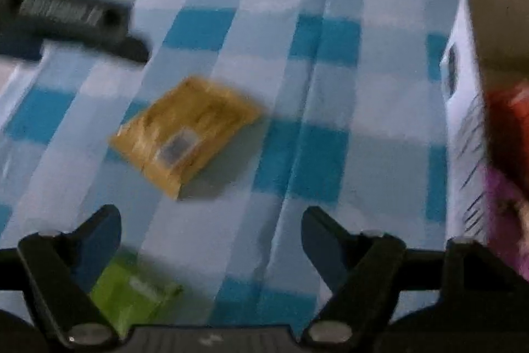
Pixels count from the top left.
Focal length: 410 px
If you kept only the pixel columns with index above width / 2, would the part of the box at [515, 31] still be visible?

Yes.

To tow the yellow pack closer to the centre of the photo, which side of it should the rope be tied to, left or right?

Right.

